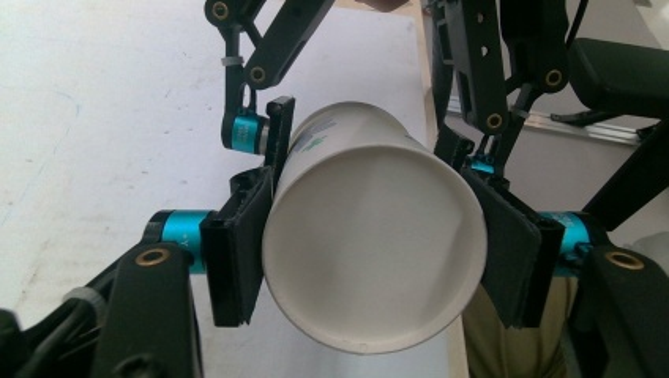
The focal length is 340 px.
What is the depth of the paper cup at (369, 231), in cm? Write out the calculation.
Actual size ≈ 5.3 cm
Edges: (274, 203), (484, 266)
Size in pixels = √((484 - 274)² + (266 - 203)²) = 219 px
Depth = focal length · actual size / size in pixels = 340 · 5.3 / 219 = 8.2 cm
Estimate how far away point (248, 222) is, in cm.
8.2
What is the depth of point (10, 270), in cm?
21.6
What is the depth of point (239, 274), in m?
0.077
